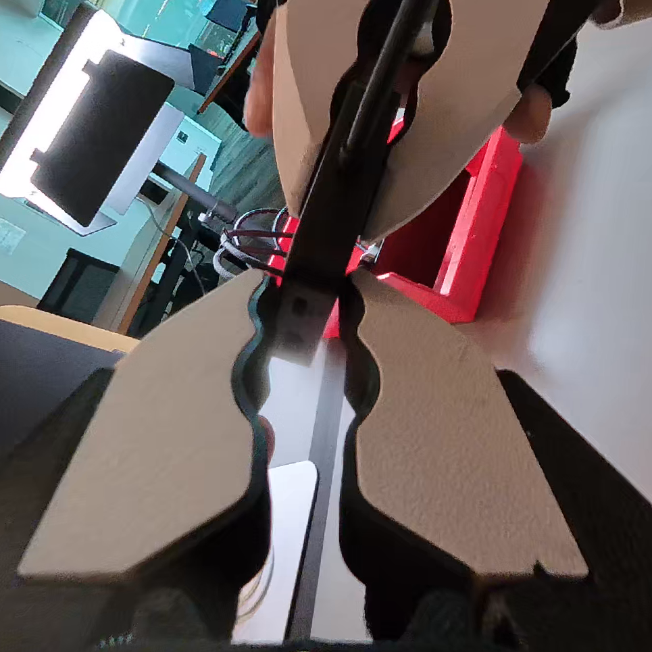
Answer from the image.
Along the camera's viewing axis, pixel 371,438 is 3.2 inches out.
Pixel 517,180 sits 21.3 inches from the camera.
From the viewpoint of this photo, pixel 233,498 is 2.8 inches away.
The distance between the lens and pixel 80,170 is 21.4 inches.
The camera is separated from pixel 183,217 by 88.7 inches.
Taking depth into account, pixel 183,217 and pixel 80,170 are 69.7 inches apart.
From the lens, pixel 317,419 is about 24.6 inches away.
